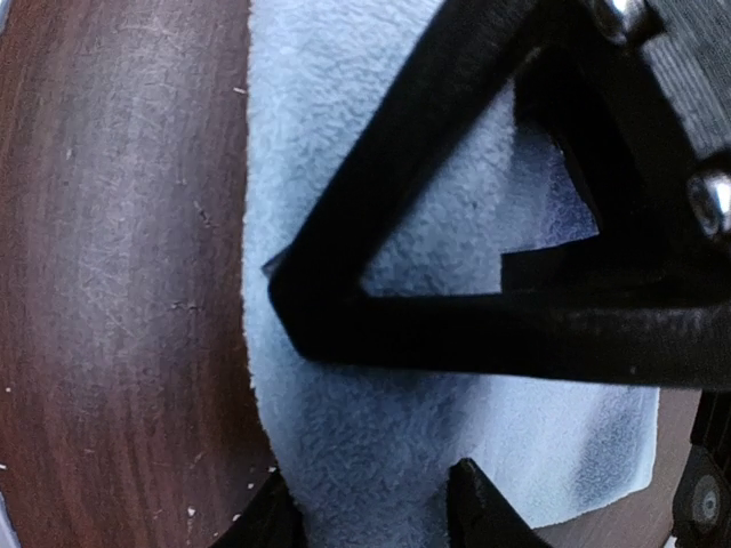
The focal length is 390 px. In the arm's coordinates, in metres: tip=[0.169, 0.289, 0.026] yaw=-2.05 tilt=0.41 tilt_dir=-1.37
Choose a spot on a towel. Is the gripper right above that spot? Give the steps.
Towel: at (367, 440)
Spot straight below the gripper: (377, 479)
Error right in the picture ≈ -0.007 m
Error up in the picture ≈ 0.024 m
Picture right, in the arm's axes = (cos(yaw), sin(yaw)) = (cos(-2.05), sin(-2.05)) = (-0.461, -0.887)
Picture up, in the arm's axes = (-sin(yaw), cos(yaw)) = (0.887, -0.461)
Move = error right * picture right + error up * picture up = -0.007 * (-0.461, -0.887) + 0.024 * (0.887, -0.461) = (0.025, -0.005) m
Goal = tip + move = (0.169, 0.289) + (0.025, -0.005) = (0.194, 0.284) m
Length of the move = sqrt(0.025^2 + (-0.005)^2) = 0.025 m
Lined up (within 0.02 m)? 0.025 >= 0.02, so no
